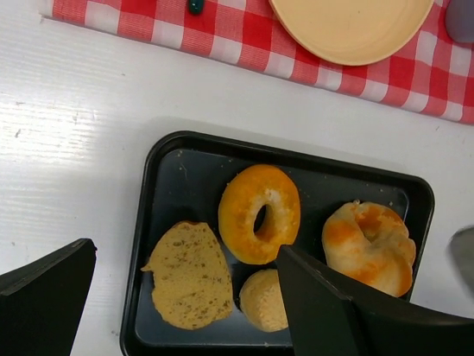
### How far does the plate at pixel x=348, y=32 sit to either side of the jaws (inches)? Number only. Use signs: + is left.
-6.2

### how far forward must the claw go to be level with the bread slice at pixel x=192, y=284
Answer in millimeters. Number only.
74

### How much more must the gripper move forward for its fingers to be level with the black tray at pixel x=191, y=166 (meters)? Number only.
0.164

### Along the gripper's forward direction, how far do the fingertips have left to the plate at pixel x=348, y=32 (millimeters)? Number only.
276

